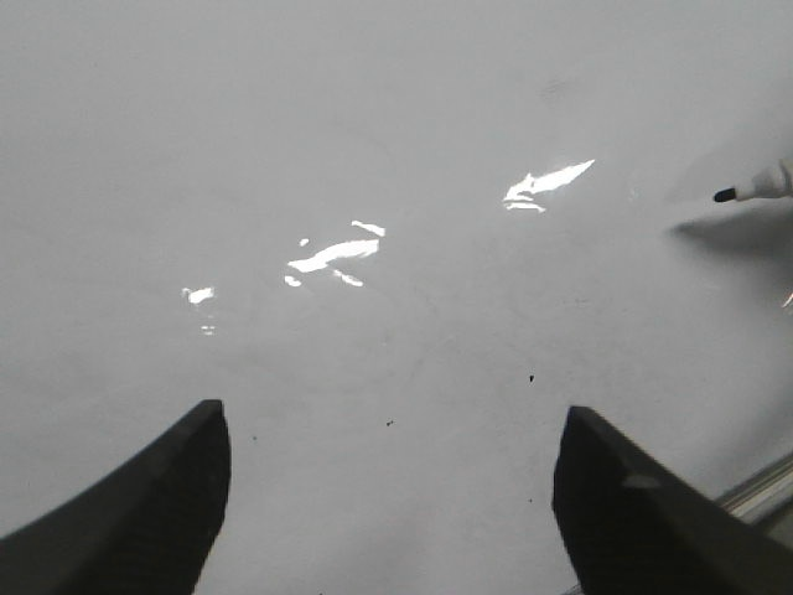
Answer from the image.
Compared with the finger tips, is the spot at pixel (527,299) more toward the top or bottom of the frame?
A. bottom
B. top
B

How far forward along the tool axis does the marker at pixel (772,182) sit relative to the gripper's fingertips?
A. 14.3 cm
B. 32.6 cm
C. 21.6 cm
A

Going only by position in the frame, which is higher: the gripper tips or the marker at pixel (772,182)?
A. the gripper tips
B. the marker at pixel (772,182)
B

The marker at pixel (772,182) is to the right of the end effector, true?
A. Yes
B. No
A

